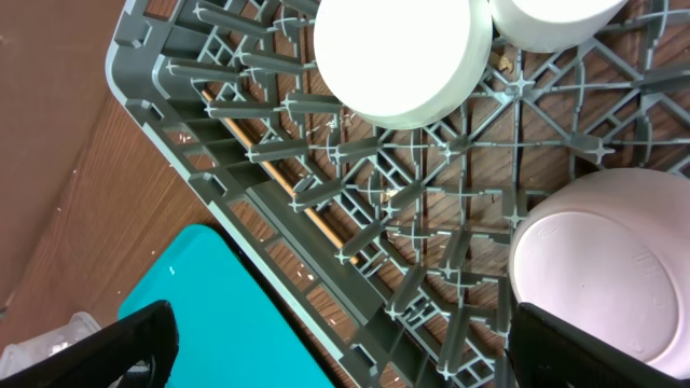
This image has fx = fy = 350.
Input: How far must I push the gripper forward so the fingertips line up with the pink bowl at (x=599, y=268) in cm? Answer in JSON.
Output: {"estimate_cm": 7.4}
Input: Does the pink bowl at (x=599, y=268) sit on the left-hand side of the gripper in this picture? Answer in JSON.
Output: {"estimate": false}
